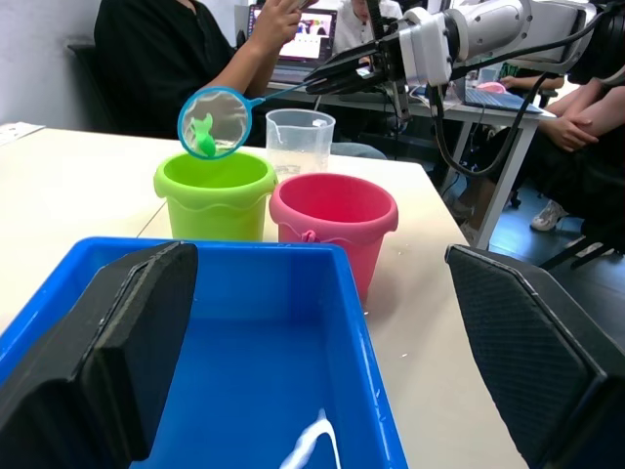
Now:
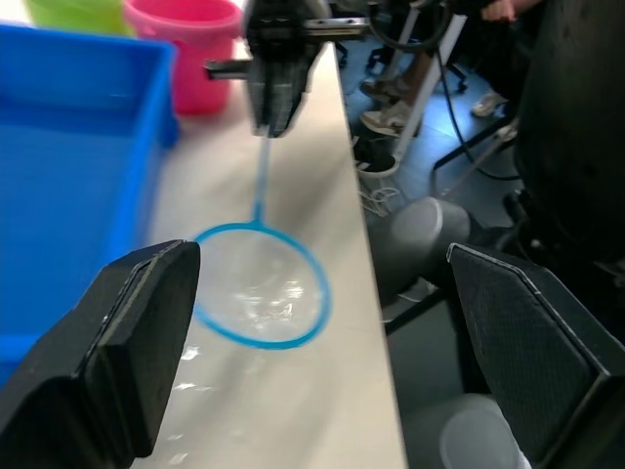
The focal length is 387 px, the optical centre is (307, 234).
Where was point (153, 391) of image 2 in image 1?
on the gripper
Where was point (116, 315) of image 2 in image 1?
on the gripper
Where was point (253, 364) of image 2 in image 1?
out of view
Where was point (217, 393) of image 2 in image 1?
out of view
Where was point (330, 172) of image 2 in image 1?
hidden
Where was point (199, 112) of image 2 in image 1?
hidden
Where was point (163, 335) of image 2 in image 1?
on the gripper
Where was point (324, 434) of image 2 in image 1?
out of view
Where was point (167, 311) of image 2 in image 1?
on the gripper
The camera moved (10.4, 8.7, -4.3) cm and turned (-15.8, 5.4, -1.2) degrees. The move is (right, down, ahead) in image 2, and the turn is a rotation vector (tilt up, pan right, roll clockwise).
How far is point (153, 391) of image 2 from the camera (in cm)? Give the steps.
In image 1: it moves with the camera, so can't triangulate
Estimated depth ≈ 7.0 cm
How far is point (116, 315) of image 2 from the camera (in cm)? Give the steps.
In image 1: it moves with the camera, so can't triangulate
Estimated depth ≈ 6.3 cm
